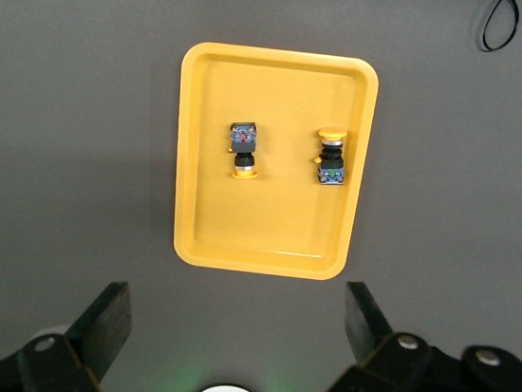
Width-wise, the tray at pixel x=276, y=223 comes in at 26.2 cm.
